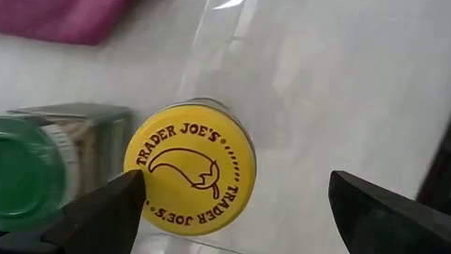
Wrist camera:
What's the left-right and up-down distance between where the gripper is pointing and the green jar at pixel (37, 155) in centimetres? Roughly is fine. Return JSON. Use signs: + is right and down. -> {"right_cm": -7, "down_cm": -1}
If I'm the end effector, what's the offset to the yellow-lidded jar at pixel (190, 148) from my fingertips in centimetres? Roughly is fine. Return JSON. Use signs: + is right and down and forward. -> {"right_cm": -2, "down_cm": -2, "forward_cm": 0}
